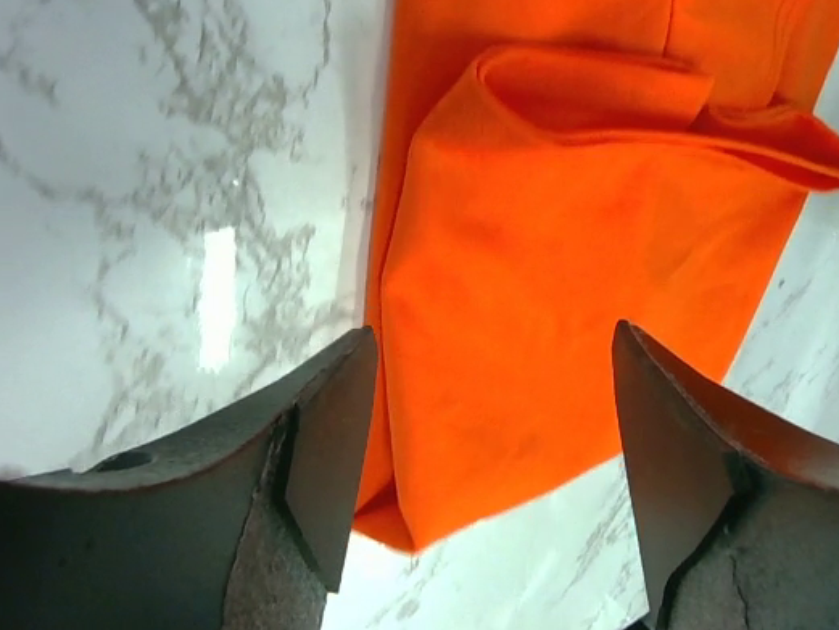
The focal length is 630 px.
<question>Which side would I find the orange cloth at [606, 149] on relative to my fingers, left or right?
1. left 2. right</question>
<answer>2</answer>
<question>What's the remaining forward stroke to the orange cloth?
1. 81 millimetres 2. 170 millimetres</question>
<answer>1</answer>
